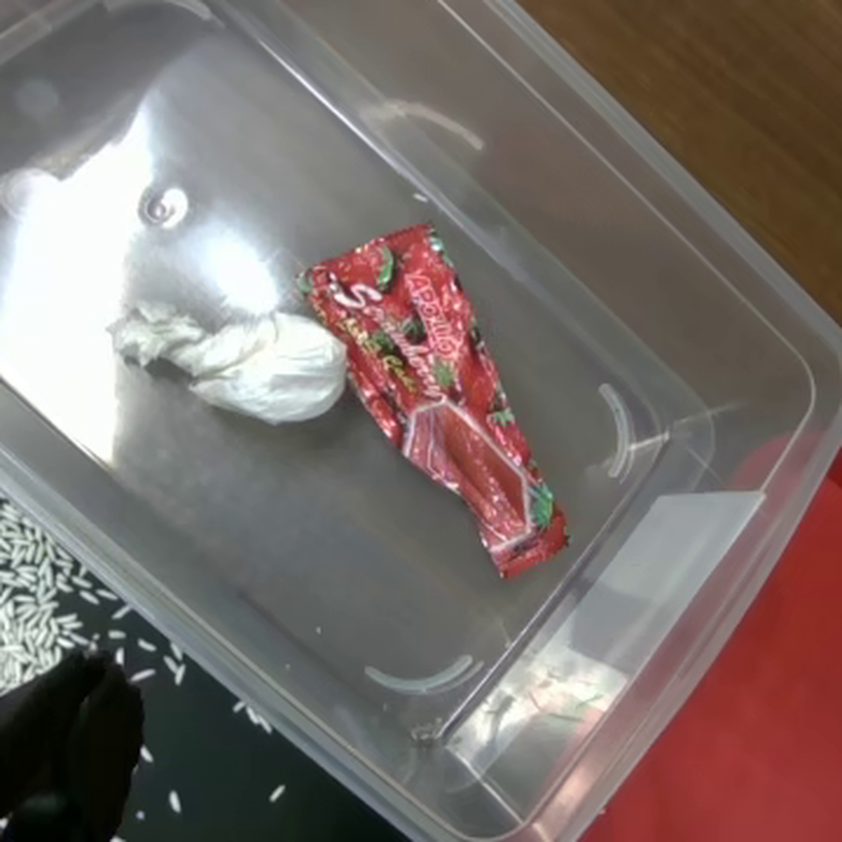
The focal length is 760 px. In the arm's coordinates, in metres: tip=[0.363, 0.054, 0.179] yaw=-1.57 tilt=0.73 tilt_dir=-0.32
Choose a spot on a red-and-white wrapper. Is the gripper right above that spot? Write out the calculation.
Red-and-white wrapper: pixel (440, 387)
Going straight down, the gripper lands at: (354, 633)
Error right in the image ≈ 0.026 m
Error up in the image ≈ 0.089 m
Image right, in the arm's axes = (cos(yaw), sin(yaw)) = (cos(-1.57), sin(-1.57)) = (0.001, -1.000)
Image up, in the arm's axes = (-sin(yaw), cos(yaw)) = (1.000, 0.001)
Move = error right × image right + error up × image up = 0.026 × (0.001, -1.000) + 0.089 × (1.000, 0.001) = (0.089, -0.026) m
Target = tip + move = (0.363, 0.054) + (0.089, -0.026) = (0.452, 0.028) m
Distance to move = √(0.089² + (-0.026)²) = 0.093 m
Lined up (within 0.02 m)? 0.093 ≥ 0.02, so no
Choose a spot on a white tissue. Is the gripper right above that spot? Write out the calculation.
White tissue: pixel (246, 363)
Going straight down, the gripper lands at: (354, 633)
Error right in the image ≈ -0.042 m
Error up in the image ≈ 0.086 m
Image right, in the arm's axes = (cos(yaw), sin(yaw)) = (cos(-1.57), sin(-1.57)) = (0.001, -1.000)
Image up, in the arm's axes = (-sin(yaw), cos(yaw)) = (1.000, 0.001)
Move = error right × image right + error up × image up = -0.042 × (0.001, -1.000) + 0.086 × (1.000, 0.001) = (0.086, 0.042) m
Target = tip + move = (0.363, 0.054) + (0.086, 0.042) = (0.449, 0.096) m
Distance to move = √(0.086² + 0.042²) = 0.096 m
Lined up (within 0.02 m)? 0.096 ≥ 0.02, so no
